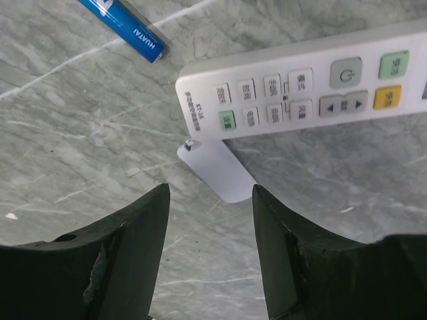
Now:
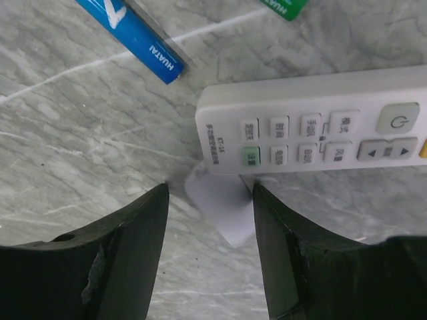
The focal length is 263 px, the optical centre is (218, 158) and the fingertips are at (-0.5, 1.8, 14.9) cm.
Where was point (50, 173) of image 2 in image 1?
[58, 159]
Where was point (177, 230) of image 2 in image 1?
[176, 211]
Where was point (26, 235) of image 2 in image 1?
[39, 225]
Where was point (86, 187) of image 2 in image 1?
[90, 171]
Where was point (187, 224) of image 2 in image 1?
[184, 204]
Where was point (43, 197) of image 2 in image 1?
[53, 184]
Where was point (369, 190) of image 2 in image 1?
[345, 155]
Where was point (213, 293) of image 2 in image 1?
[216, 280]
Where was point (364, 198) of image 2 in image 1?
[342, 164]
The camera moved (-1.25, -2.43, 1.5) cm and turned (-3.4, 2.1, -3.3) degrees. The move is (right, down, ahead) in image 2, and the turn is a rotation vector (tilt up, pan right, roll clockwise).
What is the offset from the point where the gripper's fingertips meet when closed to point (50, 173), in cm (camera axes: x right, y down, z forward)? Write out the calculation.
Match in image 1: (58, 159)
Lens distortion: small
With the camera's turn undone = (58, 159) rotated by (3.4, -2.1, 3.3) degrees = (45, 133)
Shift in y = 133 − 173 = -40 px
Pixels from centre = 133 − 158 = -25 px
Depth = (focal length × move down − pixels from centre × move ahead) / shift = (263 × (-2.43) − (-25) × 1.5) / (-40) = (-639.09 − (-37.5)) / (-40) = -601.59 / (-40) = 15.0 cm
Right of the camera ≈ -9.7 cm
Down from the camera ≈ 0.9 cm
From the fingertips = (right, down, depth) − fingertips = (-9.7, 0.9, 15.0) − (-0.5, 1.8, 14.9) = (-9.2, -0.9, 0.1) cm
Between the fingers? no
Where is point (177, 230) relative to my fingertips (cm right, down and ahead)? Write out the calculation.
Match in image 1: (176, 211)
Lens distortion: small
With the camera's turn undone = (176, 211) rotated by (3.4, -2.1, 3.3) degrees = (164, 192)
Shift in y = 192 − 230 = -38 px
Pixels from centre = 192 − 158 = 34 px
Depth = (focal length × move down − pixels from centre × move ahead) / shift = (263 × (-2.43) − 34 × 1.5) / (-38) = (-639.09 − 51) / (-38) = -690.09 / (-38) = 18.2 cm
Right of the camera = (x − centre x) × depth / focal length = (177 − 218) × 18.2 / 263 = -2.8 cm
Down from the camera = (y − centre y) × depth / focal length = (230 − 158) × 18.2 / 263 = 5.0 cm
From the fingertips = (right, down, depth) − fingertips = (-2.8, 5.0, 18.2) − (-0.5, 1.8, 14.9) = (-2.3, 3.2, 3.3) cm
Between the fingers? no
